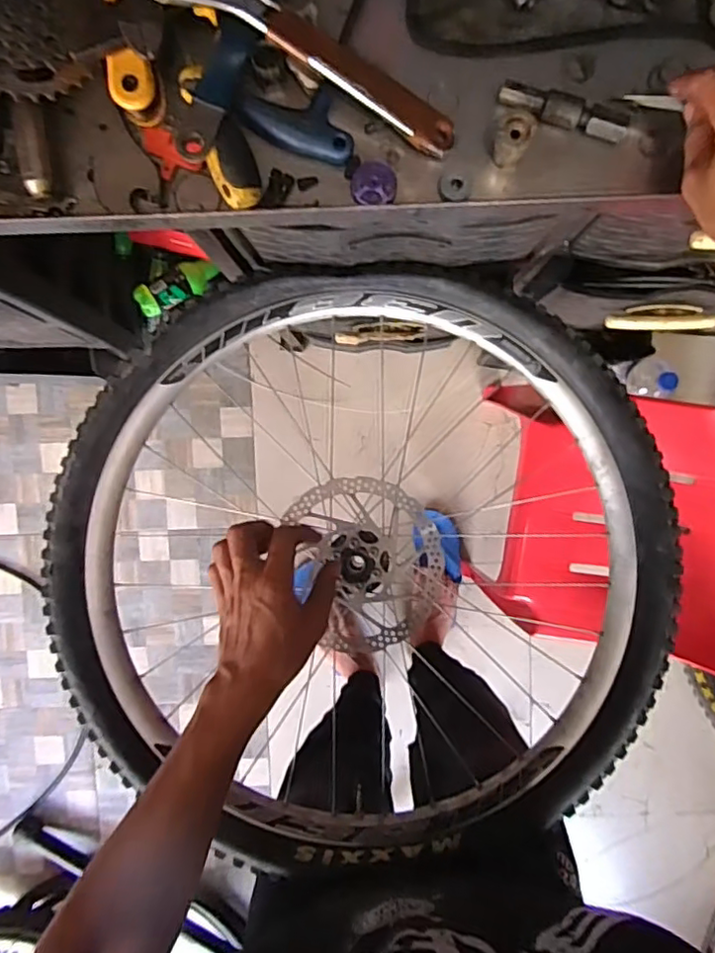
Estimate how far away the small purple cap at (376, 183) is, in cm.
45.5
